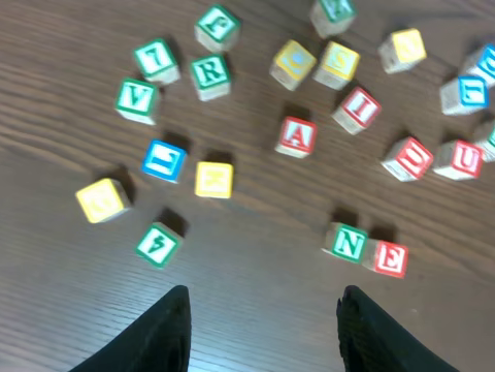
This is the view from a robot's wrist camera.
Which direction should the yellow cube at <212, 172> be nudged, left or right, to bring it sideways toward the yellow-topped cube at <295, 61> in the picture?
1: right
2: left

1

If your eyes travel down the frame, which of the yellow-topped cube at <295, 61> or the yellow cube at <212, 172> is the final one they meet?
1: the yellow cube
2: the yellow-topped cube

1

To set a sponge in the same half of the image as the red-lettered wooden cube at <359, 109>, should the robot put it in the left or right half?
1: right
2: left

1

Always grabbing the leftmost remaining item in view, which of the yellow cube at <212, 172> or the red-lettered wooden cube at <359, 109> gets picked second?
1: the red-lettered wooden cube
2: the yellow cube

1

